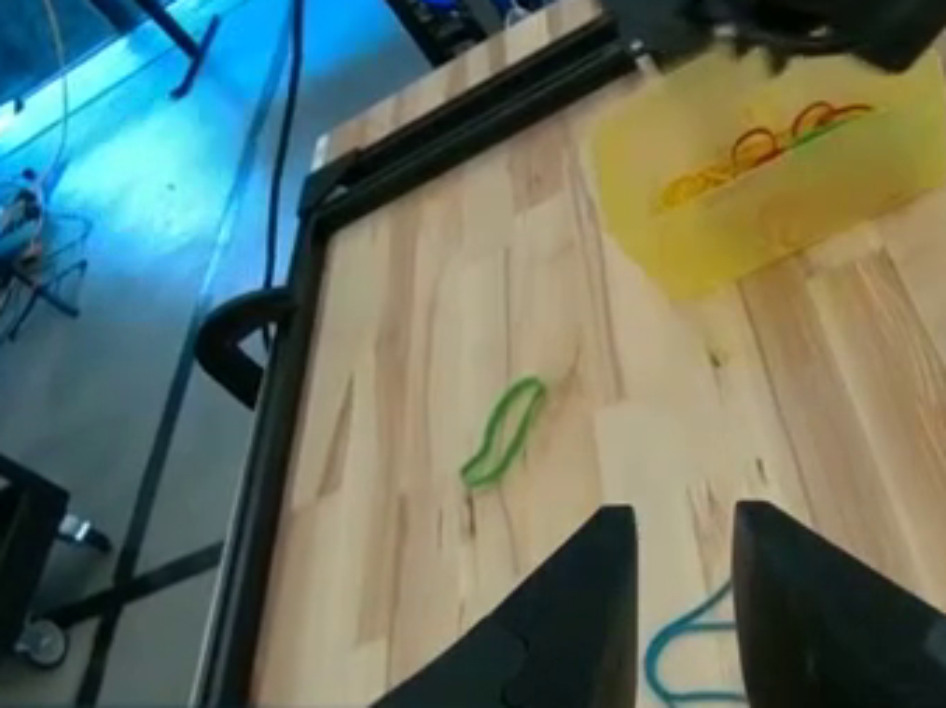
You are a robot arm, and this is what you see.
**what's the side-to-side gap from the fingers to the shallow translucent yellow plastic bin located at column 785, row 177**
right by 7.8 centimetres

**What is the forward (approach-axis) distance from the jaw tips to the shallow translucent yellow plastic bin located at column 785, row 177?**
37.2 centimetres

